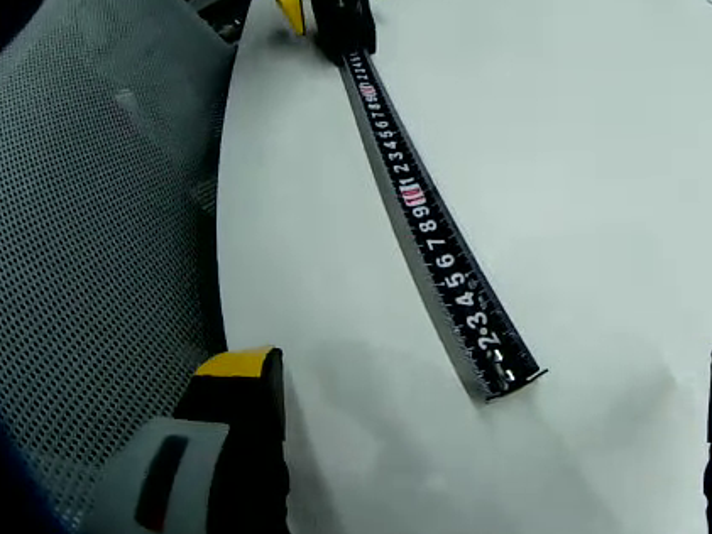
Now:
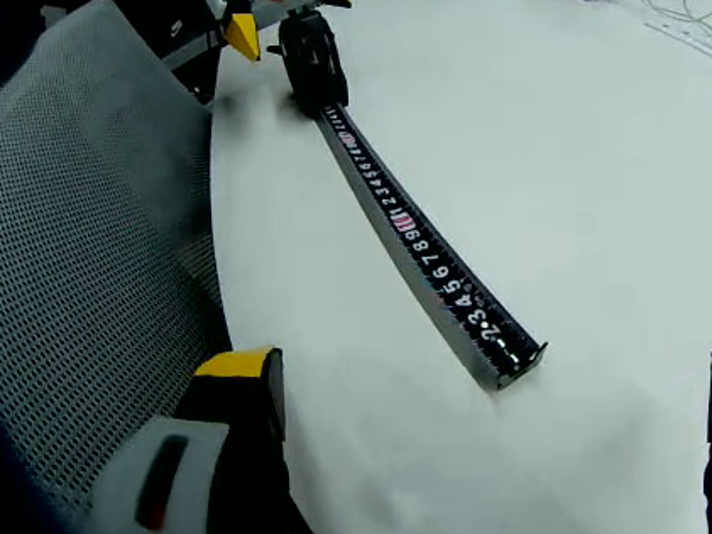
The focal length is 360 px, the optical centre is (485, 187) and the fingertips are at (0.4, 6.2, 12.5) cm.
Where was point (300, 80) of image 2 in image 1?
[325, 22]
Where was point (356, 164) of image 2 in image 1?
[371, 122]
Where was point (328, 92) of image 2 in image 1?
[355, 37]
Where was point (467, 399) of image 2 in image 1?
[460, 410]
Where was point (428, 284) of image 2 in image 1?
[429, 275]
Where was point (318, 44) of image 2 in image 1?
out of view
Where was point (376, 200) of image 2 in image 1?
[387, 166]
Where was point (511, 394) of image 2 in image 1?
[501, 409]
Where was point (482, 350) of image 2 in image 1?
[476, 361]
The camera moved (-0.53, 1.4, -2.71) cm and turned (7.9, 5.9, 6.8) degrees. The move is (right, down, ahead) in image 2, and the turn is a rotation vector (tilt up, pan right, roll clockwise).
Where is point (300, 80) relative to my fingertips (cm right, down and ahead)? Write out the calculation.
Match in image 1: (325, 22)
Lens distortion: large, but it mostly cancels out here
Corrected for the turn = (325, 22) rotated by (-7.9, -5.9, -6.8) degrees = (272, 94)
Disparity in x = 272 − 300 = -28 px
Pixels from centre = 272 − 485 = -213 px
Depth = (focal length × move right − pixels from centre × move ahead) ÷ disparity = (360 × (-0.53) − (-213) × (-2.71)) ÷ (-28) = (-190.8 − 577.23) ÷ (-28) = -768.03 ÷ (-28) = 27.4 cm
Right of the camera ≈ -16.2 cm
Down from the camera ≈ -9.3 cm
Offset = (right, down, depth) − fingertips = (-16.2, -9.3, 27.4) − (0.4, 6.2, 12.5) = (-16.6, -15.5, 14.9) cm
Between the fingers? no
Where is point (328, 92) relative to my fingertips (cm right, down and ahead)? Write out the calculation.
Match in image 1: (355, 37)
Lens distortion: large, but it mostly cancels out here
Corrected for the turn = (355, 37) rotated by (-7.9, -5.9, -6.8) degrees = (304, 105)
Disparity in x = 304 − 328 = -24 px
Pixels from centre = 304 − 485 = -181 px
Depth = (focal length × move right − pixels from centre × move ahead) ÷ disparity = (360 × (-0.53) − (-181) × (-2.71)) ÷ (-24) = (-190.8 − 490.51) ÷ (-24) = -681.31 ÷ (-24) = 28.4 cm
Right of the camera ≈ -13.6 cm
Down from the camera ≈ -8.3 cm
Offset = (right, down, depth) − fingertips = (-13.6, -8.3, 28.4) − (0.4, 6.2, 12.5) = (-14.0, -14.5, 15.9) cm
Between the fingers? no
